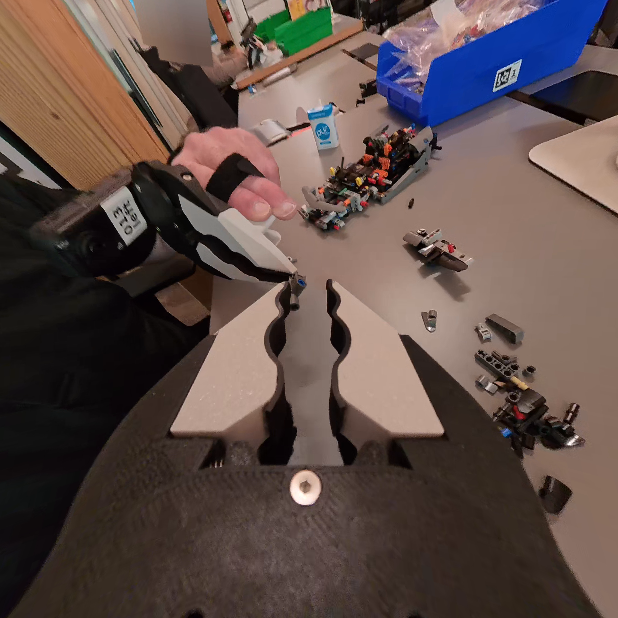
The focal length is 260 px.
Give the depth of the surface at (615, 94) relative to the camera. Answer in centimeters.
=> 37.6
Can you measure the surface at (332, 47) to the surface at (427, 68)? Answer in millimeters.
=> 1408
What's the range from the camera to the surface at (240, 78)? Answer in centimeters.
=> 148.9
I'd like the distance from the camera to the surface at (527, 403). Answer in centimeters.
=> 19.9
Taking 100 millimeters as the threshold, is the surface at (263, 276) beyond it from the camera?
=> yes
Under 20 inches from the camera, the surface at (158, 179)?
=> yes
